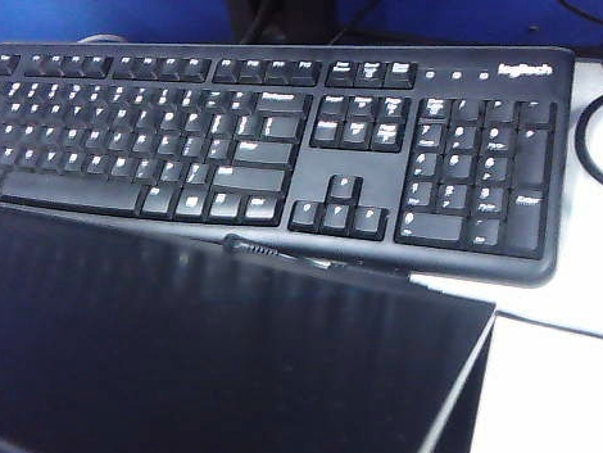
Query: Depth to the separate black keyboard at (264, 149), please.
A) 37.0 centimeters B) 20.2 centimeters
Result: A
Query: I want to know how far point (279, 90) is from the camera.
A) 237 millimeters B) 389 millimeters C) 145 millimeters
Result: B
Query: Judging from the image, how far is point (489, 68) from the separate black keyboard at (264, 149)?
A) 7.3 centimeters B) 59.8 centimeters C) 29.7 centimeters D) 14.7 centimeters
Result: D
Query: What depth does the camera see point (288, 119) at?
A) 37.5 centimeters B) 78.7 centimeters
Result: A
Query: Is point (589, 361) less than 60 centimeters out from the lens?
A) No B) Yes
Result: B
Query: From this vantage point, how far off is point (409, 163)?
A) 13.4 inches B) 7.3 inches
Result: A
